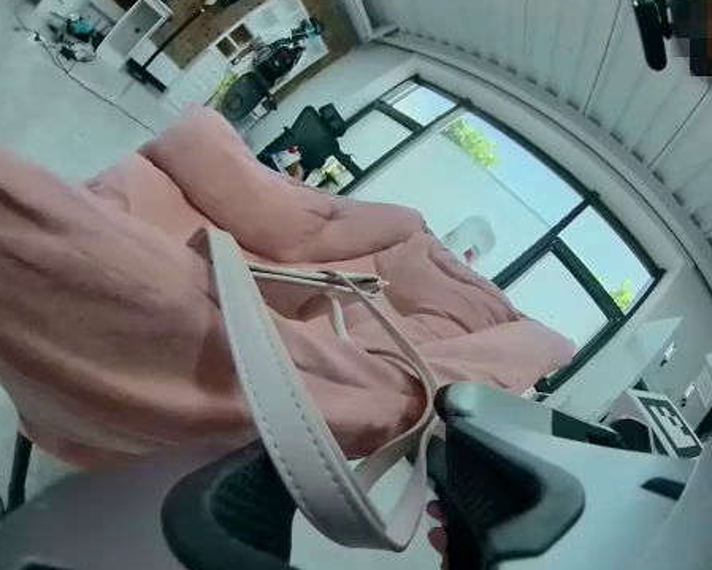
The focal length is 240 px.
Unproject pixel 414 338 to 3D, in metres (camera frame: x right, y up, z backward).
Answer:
(0.112, -0.104, -0.445)

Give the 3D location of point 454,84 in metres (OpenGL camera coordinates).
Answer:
(1.150, 2.528, -2.382)

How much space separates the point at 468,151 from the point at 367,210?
238.1 centimetres

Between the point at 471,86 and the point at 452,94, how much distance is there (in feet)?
1.425

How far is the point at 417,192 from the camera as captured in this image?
2.448 m

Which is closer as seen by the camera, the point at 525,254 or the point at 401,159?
the point at 525,254

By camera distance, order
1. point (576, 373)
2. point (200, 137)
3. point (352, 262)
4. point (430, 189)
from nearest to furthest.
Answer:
point (200, 137) → point (352, 262) → point (576, 373) → point (430, 189)

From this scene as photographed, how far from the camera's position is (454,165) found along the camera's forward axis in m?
2.351

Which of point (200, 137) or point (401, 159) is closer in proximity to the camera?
point (200, 137)

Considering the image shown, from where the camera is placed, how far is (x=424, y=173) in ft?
8.093

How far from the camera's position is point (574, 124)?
1466mm

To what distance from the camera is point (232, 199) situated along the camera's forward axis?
494 millimetres

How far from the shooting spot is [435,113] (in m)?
2.644

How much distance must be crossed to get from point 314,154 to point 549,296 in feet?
8.595

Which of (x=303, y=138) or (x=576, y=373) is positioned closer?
(x=576, y=373)

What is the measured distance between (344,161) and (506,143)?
1932 millimetres

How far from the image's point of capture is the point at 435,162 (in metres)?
2.448

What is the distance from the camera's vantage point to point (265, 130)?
3.215m

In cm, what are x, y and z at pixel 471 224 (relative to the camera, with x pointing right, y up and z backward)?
(79.2, 42.9, -153.1)

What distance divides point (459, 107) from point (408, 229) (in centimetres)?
285.2

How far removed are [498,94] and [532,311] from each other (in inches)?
91.03

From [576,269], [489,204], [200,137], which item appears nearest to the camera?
[200,137]

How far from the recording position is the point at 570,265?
1.645 m
